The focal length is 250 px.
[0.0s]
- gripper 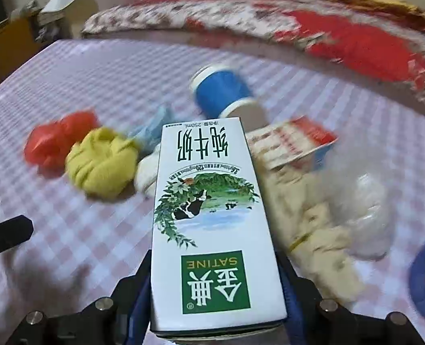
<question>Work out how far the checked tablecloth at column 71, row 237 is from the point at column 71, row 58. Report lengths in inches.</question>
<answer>25.8</answer>
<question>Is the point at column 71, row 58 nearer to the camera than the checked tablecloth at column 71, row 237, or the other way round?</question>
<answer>checked tablecloth at column 71, row 237</answer>
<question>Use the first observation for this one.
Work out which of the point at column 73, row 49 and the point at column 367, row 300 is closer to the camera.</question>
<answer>point at column 367, row 300</answer>
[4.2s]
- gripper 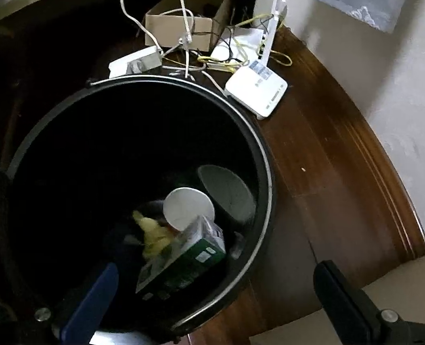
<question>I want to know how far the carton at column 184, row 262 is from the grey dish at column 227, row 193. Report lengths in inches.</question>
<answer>3.9</answer>
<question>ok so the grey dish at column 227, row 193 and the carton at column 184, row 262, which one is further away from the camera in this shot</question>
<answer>grey dish</answer>
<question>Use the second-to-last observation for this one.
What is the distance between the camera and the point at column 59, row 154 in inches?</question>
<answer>10.1</answer>
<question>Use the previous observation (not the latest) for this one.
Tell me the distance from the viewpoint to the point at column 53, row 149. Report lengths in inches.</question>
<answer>9.9</answer>
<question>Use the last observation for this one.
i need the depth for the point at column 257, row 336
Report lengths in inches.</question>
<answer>12.0</answer>
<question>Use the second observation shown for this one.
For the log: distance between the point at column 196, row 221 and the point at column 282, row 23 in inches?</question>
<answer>26.6</answer>
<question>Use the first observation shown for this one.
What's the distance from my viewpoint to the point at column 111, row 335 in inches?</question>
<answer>2.4</answer>
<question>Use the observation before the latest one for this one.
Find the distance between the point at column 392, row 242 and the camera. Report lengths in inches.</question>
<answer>6.5</answer>
